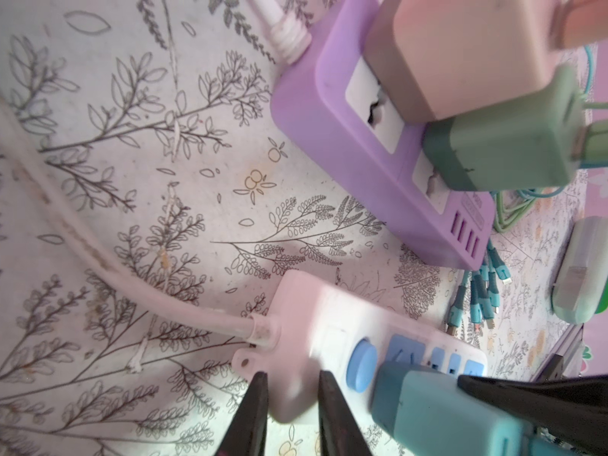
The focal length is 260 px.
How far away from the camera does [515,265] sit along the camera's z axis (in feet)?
0.99

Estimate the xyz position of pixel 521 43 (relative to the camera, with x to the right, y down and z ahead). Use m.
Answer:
(0.058, -0.046, 0.073)

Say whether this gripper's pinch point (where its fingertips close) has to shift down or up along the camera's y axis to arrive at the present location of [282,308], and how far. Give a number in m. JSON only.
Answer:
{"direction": "up", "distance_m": 0.024}

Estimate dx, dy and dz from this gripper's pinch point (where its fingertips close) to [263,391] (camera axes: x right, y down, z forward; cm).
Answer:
(-0.9, -0.6, -1.2)

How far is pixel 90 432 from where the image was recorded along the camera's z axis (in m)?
0.08

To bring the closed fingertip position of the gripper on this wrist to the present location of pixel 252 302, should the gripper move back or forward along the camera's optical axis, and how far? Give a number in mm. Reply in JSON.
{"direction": "forward", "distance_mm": 19}

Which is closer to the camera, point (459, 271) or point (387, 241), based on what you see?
point (387, 241)

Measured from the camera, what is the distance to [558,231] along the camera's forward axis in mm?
401

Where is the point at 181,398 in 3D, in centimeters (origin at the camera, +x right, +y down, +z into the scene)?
(-4.8, 6.2, 9.5)

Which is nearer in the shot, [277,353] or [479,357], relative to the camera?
[277,353]

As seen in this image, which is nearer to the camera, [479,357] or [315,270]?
[315,270]

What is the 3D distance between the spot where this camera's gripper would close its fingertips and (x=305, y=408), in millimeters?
9

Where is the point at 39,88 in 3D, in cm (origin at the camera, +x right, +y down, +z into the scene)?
(-7.4, -3.6, 7.0)

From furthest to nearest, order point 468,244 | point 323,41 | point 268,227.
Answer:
point 468,244 → point 268,227 → point 323,41

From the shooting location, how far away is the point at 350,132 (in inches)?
3.86

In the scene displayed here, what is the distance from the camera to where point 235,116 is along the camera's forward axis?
0.10 m

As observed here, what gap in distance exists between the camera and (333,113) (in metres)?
0.09

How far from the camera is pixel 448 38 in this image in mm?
79

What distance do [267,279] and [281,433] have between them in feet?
0.24

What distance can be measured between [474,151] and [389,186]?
35 mm

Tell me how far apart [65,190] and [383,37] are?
0.11 m

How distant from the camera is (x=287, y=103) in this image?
0.10 meters

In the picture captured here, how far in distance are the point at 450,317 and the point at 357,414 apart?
0.14 meters

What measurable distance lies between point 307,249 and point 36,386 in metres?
0.10

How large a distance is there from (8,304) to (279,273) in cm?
8.7

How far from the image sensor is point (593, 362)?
568 mm

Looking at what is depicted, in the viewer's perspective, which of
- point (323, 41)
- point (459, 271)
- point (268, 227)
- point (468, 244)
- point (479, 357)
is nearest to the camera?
point (323, 41)
